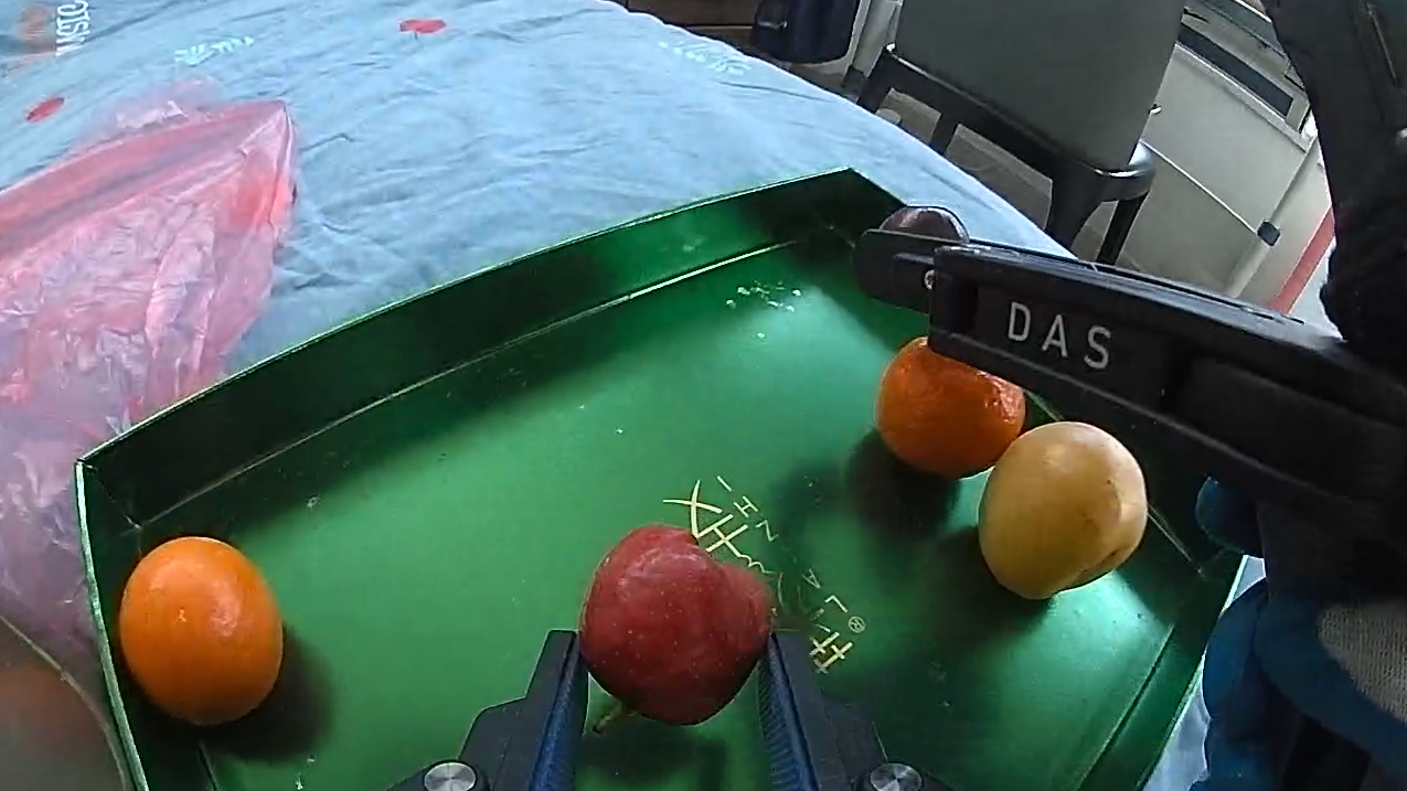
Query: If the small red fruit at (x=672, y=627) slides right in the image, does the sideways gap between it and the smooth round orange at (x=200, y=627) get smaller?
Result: No.
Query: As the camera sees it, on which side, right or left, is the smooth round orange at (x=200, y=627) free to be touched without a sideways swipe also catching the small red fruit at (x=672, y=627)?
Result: Left.
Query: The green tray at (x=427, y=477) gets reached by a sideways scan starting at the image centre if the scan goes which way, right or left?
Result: Left.
